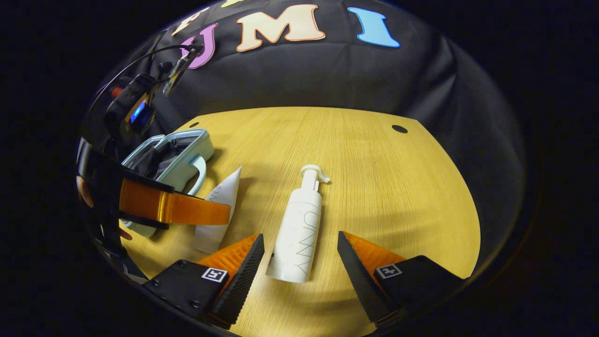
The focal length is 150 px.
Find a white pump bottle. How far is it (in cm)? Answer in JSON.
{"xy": [299, 229], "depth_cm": 15.0}
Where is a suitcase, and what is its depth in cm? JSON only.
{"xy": [180, 156], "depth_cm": 22.3}
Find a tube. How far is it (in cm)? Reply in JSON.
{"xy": [226, 190], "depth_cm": 21.4}
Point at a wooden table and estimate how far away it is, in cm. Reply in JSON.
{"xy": [374, 186], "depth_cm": 24.2}
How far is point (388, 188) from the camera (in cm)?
23.5
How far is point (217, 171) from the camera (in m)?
0.307
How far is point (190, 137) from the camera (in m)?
0.319
